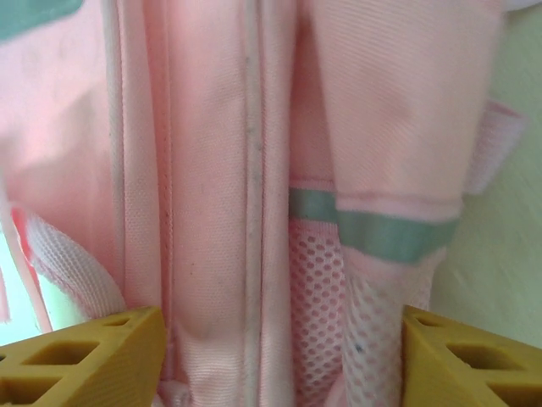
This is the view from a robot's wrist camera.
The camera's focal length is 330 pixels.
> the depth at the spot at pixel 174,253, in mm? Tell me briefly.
It's about 94 mm away.
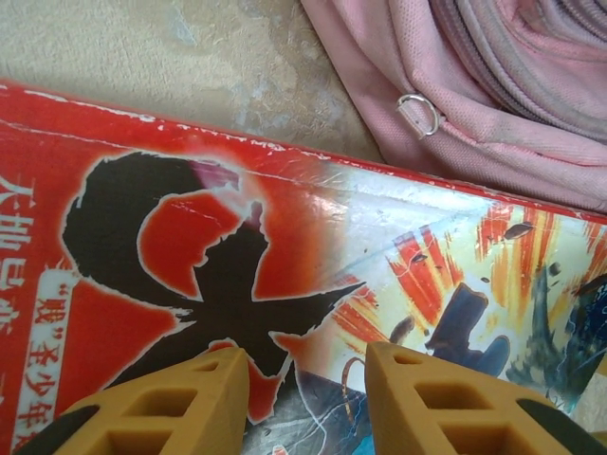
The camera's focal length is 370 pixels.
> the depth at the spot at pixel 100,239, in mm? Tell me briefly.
It's about 71 mm away.
